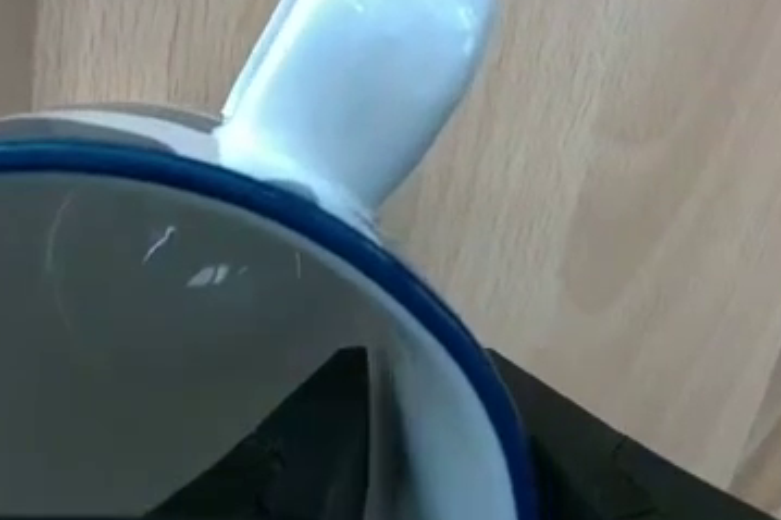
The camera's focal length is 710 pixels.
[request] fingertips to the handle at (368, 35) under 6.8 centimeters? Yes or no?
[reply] Yes.
